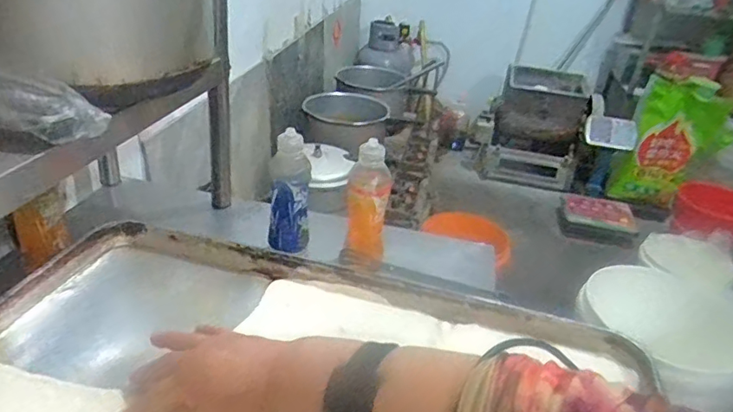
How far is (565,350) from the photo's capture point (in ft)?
1.853

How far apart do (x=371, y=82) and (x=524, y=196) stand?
103.6 centimetres

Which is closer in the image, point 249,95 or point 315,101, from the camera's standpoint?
point 249,95

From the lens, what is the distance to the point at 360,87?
95.57 inches

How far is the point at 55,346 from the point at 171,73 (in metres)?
0.365

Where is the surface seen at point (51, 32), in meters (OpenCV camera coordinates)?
(-0.380, -0.210, 0.667)

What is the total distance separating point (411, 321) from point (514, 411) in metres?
0.285

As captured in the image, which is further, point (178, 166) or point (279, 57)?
point (279, 57)

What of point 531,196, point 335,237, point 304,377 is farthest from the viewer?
point 531,196

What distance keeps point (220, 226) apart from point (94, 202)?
26.3cm

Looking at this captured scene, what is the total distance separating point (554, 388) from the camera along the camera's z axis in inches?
11.68

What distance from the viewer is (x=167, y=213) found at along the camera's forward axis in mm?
1338

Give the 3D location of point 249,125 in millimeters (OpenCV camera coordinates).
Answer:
(-383, -264, 1816)

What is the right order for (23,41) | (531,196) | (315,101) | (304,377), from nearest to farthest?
(304,377) < (23,41) < (315,101) < (531,196)

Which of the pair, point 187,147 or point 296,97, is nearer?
point 187,147

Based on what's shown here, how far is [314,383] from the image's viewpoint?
1.200 feet

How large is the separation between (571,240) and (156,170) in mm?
2145

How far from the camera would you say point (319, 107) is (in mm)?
2207

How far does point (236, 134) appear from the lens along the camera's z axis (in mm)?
1767

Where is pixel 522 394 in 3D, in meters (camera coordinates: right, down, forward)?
(0.084, 0.102, 0.298)

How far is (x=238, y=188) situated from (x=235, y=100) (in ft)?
0.918

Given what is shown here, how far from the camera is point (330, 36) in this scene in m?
2.717

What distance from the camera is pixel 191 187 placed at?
1.413m
